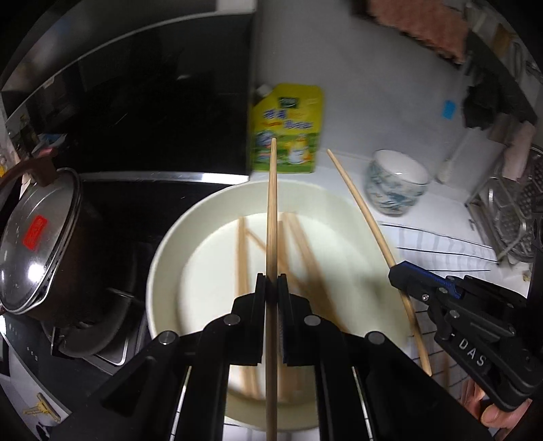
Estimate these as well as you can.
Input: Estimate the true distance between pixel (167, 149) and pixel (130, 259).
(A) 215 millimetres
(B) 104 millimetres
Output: (A)
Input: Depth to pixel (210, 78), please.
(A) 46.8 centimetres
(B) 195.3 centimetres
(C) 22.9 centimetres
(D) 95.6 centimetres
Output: (C)
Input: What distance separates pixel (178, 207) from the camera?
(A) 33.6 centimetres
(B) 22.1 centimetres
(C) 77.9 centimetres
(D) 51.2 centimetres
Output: (A)
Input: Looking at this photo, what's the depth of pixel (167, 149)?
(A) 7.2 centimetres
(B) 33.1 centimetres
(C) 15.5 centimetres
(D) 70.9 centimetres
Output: (B)
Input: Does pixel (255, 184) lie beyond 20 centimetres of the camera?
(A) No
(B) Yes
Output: (B)
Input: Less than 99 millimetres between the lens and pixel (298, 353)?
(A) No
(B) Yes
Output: (B)
